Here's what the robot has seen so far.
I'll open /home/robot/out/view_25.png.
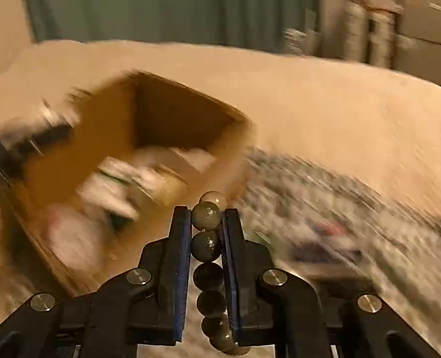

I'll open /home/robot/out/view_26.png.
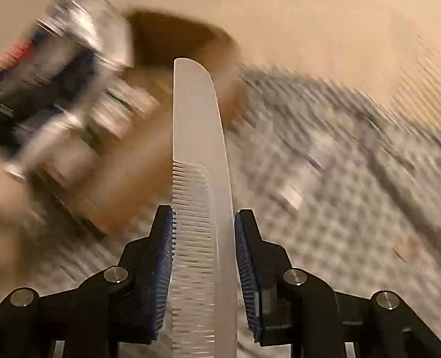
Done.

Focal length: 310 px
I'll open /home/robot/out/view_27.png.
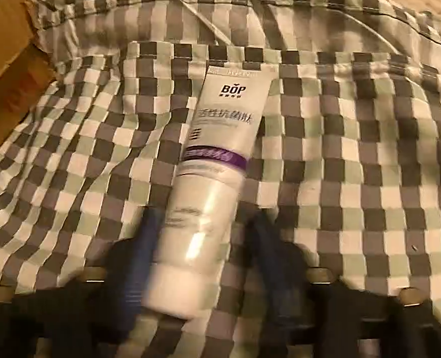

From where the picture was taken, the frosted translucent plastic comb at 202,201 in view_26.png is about 0.128 m away.
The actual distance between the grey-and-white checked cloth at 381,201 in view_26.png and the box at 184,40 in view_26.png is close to 0.338 m.
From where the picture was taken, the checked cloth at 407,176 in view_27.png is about 0.117 m away.
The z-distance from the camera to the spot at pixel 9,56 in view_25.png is 0.928 m.
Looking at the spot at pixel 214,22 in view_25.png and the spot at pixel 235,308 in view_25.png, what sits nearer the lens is the spot at pixel 235,308 in view_25.png.
